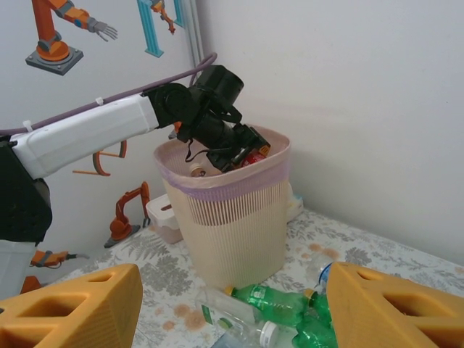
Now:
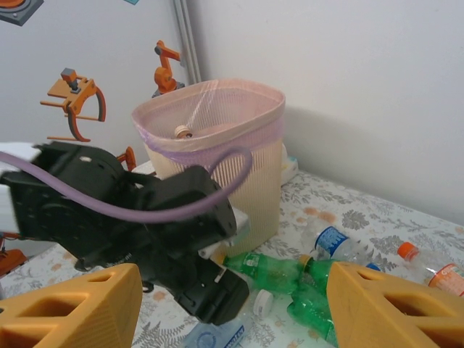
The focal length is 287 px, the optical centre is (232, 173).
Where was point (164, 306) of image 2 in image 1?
[173, 335]
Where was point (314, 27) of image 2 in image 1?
[317, 80]
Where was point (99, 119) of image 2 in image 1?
[120, 155]
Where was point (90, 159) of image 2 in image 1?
moved
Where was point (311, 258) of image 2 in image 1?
[315, 292]
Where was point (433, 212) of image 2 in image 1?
[433, 252]
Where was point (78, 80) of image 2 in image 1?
hidden
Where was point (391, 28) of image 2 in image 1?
[384, 84]
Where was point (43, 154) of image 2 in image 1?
moved
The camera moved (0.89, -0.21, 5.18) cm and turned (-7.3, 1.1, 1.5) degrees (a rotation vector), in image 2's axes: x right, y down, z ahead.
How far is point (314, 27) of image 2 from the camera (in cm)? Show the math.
Same point in image 1: (317, 80)
Lens distortion: small
With the camera's turn undone = (317, 80) rotated by (7.3, -1.1, -1.5) degrees = (312, 36)
Disparity in y = 36 − 27 = 9 px, too small to triangulate
Estimated depth ≈ 64.2 cm
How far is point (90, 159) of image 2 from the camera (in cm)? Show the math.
Same point in image 1: it moved, so can't triangulate
Estimated depth ≈ 23.9 cm
